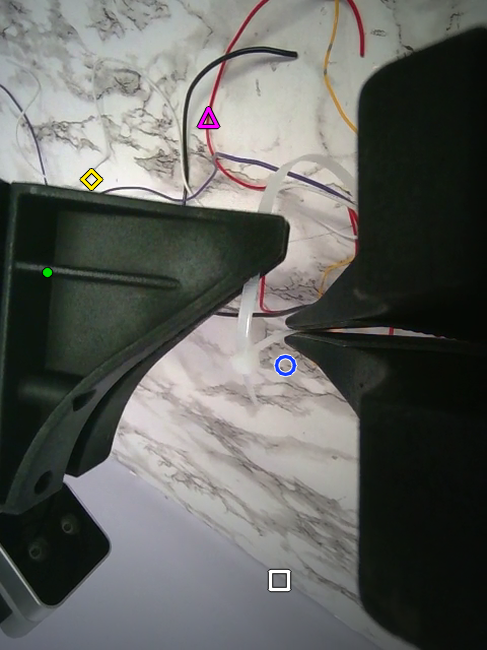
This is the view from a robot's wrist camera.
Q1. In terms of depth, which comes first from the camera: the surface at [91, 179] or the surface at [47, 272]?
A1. surface at [47, 272]

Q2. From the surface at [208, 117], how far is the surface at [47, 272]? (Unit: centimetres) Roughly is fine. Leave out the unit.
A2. 19

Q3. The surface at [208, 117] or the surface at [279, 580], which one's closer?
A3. surface at [208, 117]

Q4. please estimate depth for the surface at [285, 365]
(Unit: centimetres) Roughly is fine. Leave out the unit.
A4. 33

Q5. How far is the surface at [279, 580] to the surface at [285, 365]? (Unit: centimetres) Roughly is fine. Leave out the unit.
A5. 38

